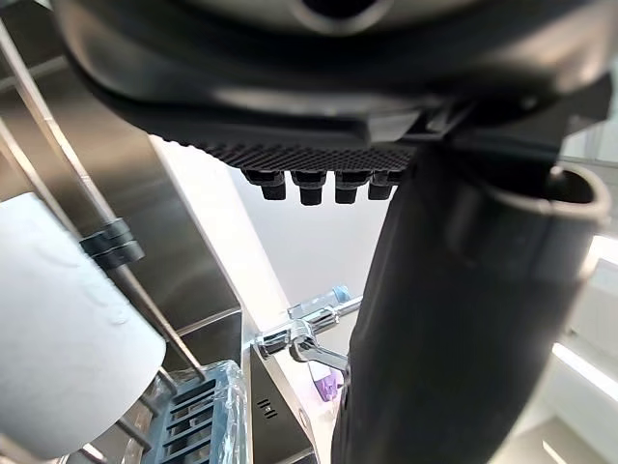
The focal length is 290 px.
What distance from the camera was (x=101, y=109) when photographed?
0.308 metres

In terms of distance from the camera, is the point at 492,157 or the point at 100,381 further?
the point at 100,381

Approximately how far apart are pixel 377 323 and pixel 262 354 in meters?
0.432

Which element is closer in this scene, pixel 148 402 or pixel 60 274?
pixel 60 274

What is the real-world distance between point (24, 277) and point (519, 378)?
17.8cm

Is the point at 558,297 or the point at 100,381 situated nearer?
the point at 558,297

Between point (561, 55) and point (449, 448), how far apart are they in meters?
0.065

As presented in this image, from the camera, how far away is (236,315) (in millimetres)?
448

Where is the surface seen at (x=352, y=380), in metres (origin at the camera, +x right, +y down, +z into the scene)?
(0.008, 0.033, 0.070)

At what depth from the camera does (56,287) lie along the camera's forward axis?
0.443 feet

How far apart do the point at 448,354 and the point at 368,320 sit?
0.019 metres

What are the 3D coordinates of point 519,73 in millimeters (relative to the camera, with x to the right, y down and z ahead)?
(27, -24, 40)

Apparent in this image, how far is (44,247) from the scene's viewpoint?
136mm

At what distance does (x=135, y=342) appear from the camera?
17.3 centimetres

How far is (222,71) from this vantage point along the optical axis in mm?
42

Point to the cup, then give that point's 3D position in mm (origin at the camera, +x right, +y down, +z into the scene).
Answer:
(58, 338), at (-120, 42, 129)

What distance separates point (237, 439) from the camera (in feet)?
0.832

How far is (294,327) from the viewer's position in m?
0.461
